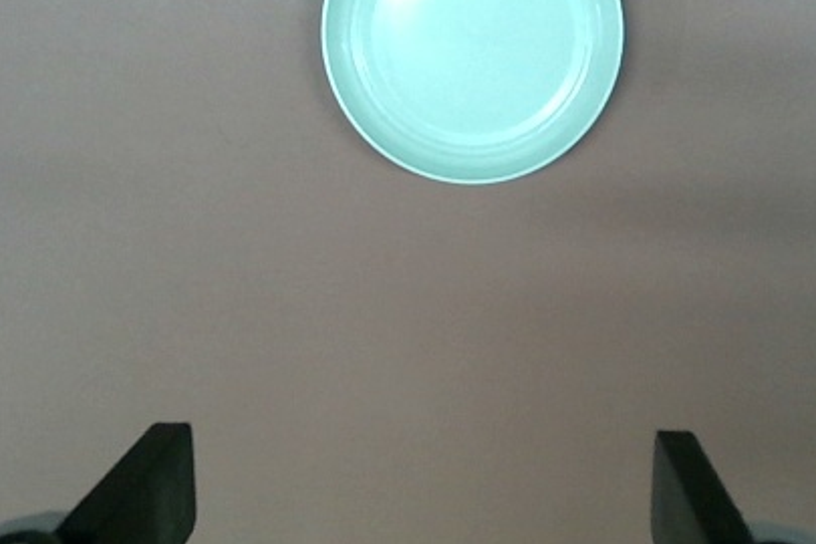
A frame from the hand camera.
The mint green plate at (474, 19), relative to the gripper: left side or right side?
Right.
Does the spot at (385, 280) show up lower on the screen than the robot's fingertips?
No.
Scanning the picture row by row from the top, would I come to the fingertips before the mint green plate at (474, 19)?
No.
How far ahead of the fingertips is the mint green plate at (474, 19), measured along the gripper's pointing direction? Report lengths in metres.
Roughly 0.383 metres.
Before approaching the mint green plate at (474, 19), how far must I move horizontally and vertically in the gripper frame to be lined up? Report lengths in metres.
Right 0.010 metres / up 0.135 metres.
